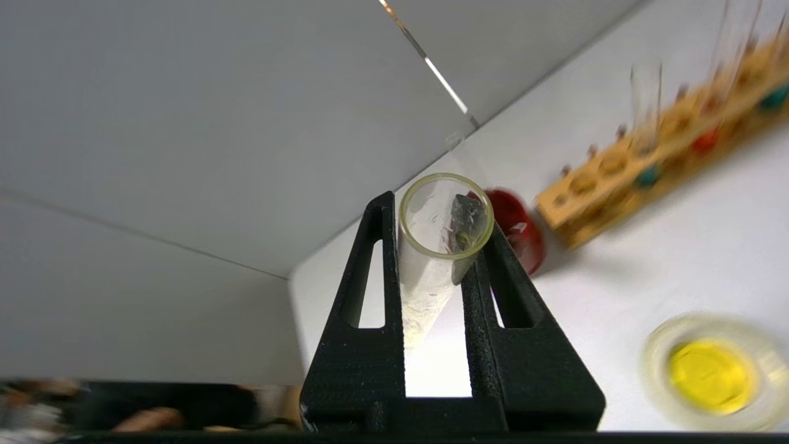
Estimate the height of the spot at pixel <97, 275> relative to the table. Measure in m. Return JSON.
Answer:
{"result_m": 0.23}
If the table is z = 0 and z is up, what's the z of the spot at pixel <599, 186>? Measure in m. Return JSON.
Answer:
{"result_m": 0.09}
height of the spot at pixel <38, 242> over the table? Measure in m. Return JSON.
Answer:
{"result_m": 0.32}
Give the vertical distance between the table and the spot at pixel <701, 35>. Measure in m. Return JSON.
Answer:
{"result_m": 0.00}
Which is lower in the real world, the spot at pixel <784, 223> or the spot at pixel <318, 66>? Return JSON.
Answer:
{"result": "spot at pixel <784, 223>"}
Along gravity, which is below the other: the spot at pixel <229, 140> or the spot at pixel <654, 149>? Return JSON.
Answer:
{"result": "spot at pixel <654, 149>"}
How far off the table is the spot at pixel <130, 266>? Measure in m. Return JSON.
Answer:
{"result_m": 0.21}
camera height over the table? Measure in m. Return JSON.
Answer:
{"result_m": 0.45}
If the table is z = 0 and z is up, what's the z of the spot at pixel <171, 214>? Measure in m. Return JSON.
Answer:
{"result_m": 0.22}
